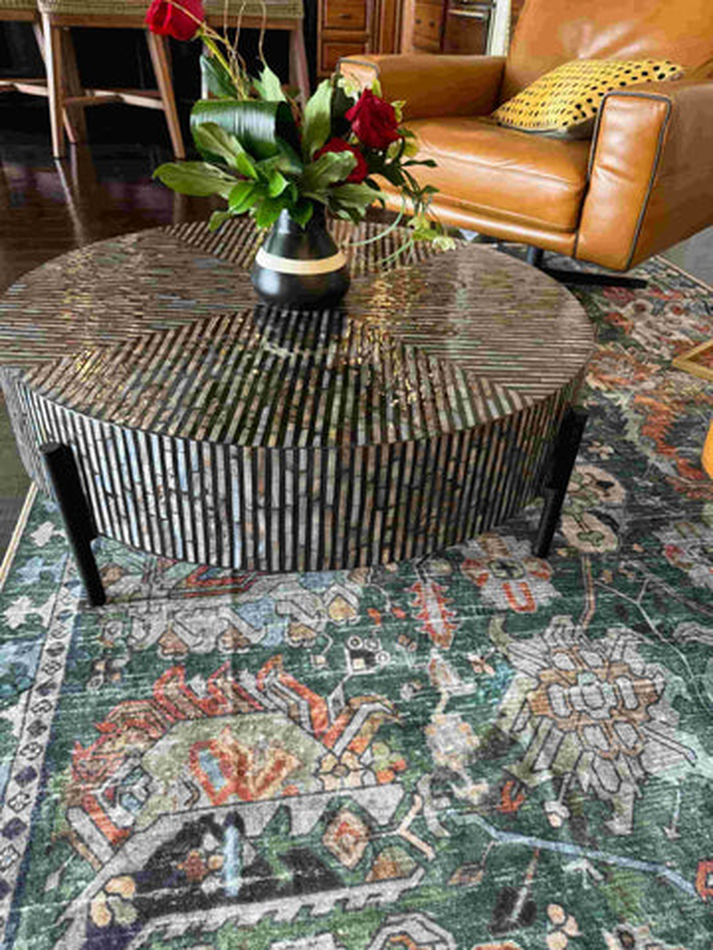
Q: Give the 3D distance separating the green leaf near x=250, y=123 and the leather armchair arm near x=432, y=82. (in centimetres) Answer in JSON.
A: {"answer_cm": 149.9}
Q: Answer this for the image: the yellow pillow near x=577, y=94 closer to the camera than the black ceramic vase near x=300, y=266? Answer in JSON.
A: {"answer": false}
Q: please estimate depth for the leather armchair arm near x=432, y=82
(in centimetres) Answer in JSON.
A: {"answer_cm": 278.8}
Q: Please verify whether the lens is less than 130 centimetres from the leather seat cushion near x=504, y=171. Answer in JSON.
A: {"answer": false}
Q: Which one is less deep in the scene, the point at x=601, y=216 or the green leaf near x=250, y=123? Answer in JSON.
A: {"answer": "green leaf near x=250, y=123"}
